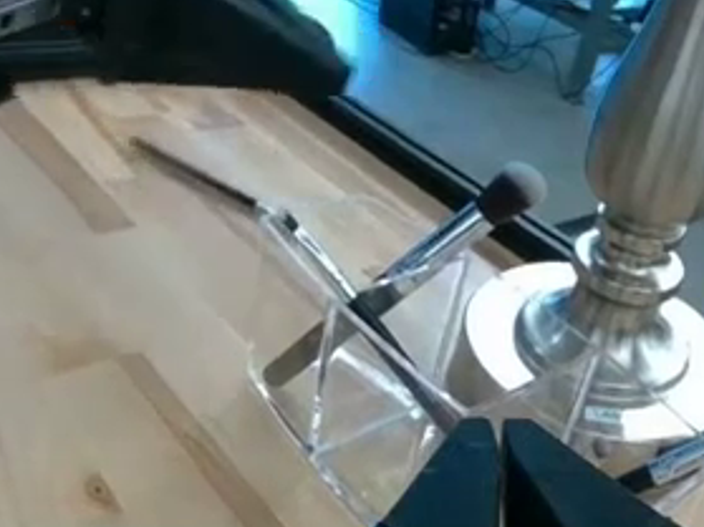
Prompt: the depth at the spot at [440, 334]?
Response: 41.3cm

Prompt: the depth at the spot at [276, 480]?
Response: 31.6cm

Prompt: the depth at the spot at [541, 346]?
Response: 34.6cm

